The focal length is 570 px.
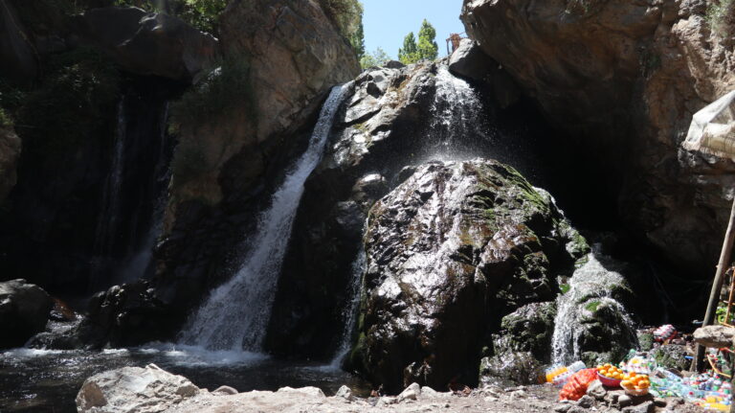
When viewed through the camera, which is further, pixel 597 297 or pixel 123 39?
pixel 123 39

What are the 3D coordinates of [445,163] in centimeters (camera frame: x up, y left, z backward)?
(82, -149, -1101)

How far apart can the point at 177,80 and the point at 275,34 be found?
454cm

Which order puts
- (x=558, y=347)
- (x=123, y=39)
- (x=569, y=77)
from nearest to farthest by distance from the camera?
(x=558, y=347)
(x=569, y=77)
(x=123, y=39)

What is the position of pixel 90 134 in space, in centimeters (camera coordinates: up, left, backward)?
(218, 843, -1750)

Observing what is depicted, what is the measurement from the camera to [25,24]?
59.1 ft

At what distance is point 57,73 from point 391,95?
10.3 metres

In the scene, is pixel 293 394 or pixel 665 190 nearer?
pixel 293 394

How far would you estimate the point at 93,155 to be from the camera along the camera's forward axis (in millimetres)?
17469

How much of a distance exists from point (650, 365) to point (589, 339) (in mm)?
926

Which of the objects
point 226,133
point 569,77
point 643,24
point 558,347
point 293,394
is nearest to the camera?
point 293,394

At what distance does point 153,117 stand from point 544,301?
1428 centimetres

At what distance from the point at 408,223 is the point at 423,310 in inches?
82.4

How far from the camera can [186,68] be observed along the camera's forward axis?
18.5 m

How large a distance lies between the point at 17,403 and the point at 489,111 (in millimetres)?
11268

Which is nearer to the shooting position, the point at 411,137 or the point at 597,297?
the point at 597,297

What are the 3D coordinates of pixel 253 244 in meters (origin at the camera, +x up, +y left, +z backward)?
(-0.91, 2.73, -13.71)

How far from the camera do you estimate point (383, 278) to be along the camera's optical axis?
925 centimetres

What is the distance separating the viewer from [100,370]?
1007 cm

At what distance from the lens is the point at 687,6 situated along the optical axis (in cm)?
880

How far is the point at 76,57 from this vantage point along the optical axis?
1759 cm

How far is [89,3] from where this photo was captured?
20359mm

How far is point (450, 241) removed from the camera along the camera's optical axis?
9039 mm
